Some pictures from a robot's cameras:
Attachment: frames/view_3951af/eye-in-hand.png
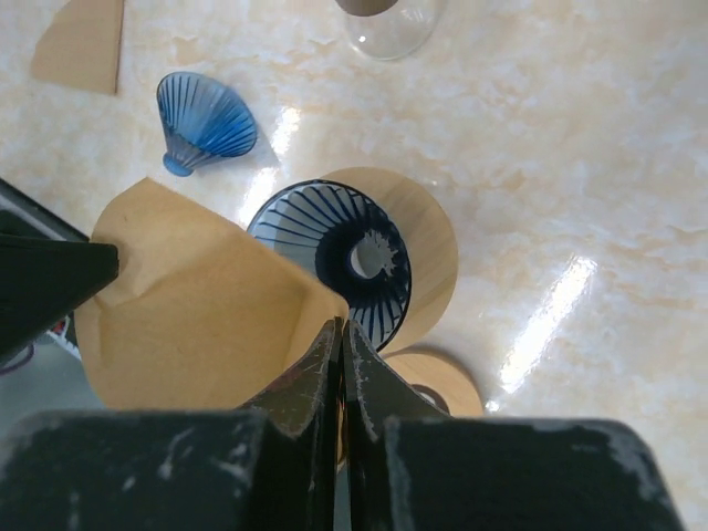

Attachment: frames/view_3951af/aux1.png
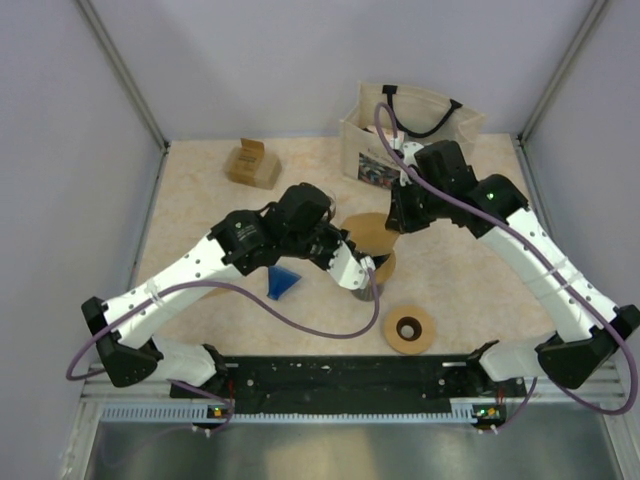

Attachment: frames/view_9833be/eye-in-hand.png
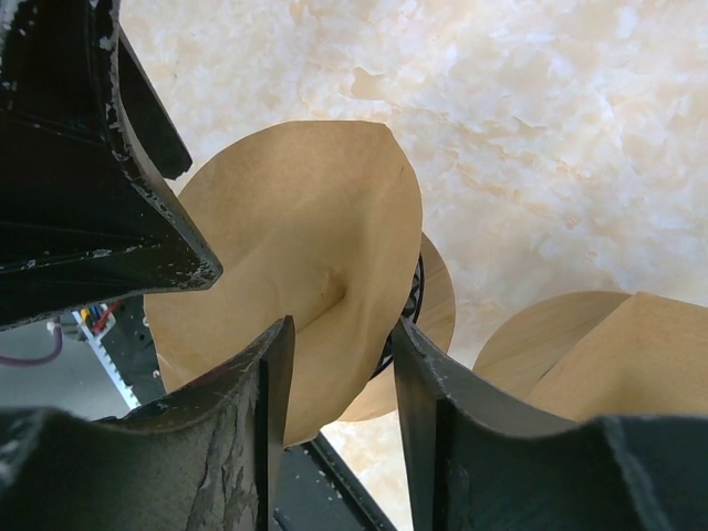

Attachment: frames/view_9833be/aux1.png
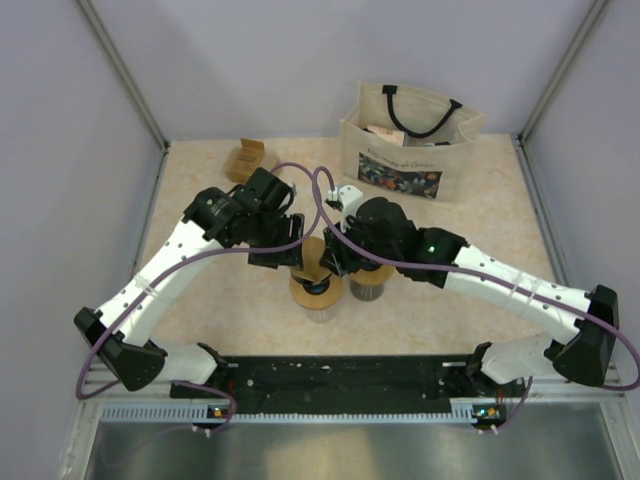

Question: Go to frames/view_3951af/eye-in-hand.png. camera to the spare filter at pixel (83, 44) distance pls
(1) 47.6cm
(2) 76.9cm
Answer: (1)

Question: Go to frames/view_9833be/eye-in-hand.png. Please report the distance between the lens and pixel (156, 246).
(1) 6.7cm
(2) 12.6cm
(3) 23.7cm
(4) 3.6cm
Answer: (2)

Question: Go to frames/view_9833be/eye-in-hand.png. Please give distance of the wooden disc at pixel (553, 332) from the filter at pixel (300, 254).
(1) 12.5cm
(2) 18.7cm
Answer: (1)

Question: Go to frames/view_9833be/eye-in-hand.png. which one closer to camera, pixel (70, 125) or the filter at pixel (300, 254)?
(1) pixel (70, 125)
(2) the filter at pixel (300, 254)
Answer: (1)

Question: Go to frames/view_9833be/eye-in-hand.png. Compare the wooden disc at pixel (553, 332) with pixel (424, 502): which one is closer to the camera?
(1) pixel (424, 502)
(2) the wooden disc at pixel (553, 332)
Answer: (1)

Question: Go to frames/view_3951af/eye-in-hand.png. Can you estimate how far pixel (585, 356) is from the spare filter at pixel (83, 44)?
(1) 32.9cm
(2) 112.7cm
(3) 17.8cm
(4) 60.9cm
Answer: (4)

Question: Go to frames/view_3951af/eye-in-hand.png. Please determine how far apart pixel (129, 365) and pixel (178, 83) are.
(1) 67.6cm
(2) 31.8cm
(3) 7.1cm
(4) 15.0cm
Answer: (2)

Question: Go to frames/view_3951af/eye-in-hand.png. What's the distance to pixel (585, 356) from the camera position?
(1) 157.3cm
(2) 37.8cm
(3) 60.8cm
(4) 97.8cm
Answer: (2)

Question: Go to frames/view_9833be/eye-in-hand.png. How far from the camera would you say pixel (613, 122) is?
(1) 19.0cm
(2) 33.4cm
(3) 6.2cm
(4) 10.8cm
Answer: (2)

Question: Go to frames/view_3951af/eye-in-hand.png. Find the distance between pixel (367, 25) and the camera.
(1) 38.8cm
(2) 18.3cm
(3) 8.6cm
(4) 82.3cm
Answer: (1)

